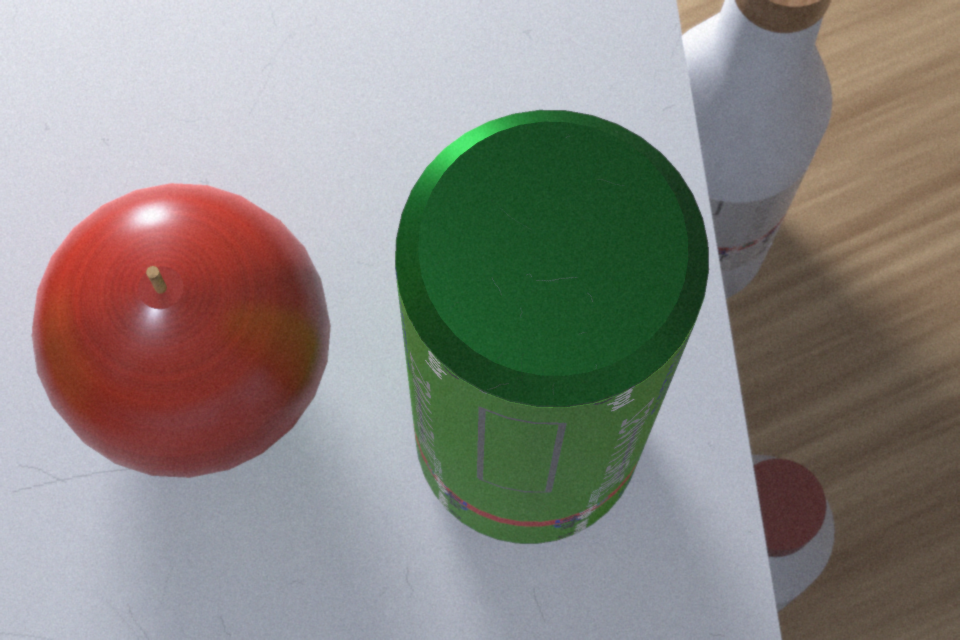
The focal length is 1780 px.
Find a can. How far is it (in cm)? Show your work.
Position in the image: (544, 316)
Endpoints: (395, 265), (671, 379)
Span in pixels = √((671 − 395)² + (379 − 265)²) = 299 px
Physical span ≈ 5.3 cm
Depth = focal length × physical span / span in pixels = 1780 × 5.3 / 299 = 31.6 cm
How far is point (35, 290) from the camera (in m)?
0.434
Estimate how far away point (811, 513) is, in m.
0.570
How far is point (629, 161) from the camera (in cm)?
30.0
